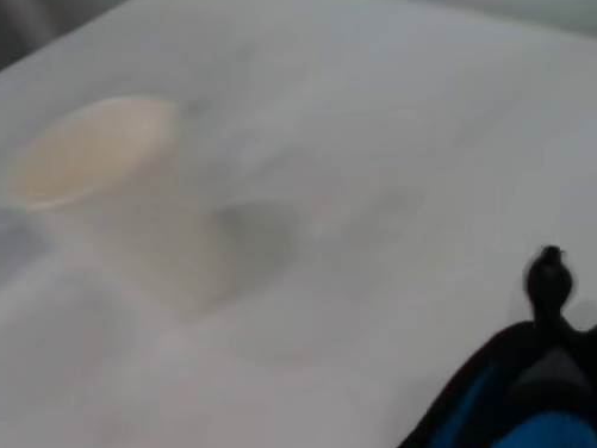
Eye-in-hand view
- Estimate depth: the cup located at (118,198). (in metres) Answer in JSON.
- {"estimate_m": 0.263}
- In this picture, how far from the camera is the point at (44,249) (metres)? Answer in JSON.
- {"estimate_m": 0.402}
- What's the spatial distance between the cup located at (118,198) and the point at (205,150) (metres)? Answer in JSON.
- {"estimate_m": 0.170}
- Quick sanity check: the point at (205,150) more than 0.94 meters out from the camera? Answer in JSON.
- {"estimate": false}
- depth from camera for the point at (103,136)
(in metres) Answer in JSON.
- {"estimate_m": 0.312}
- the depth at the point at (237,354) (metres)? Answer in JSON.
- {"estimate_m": 0.298}
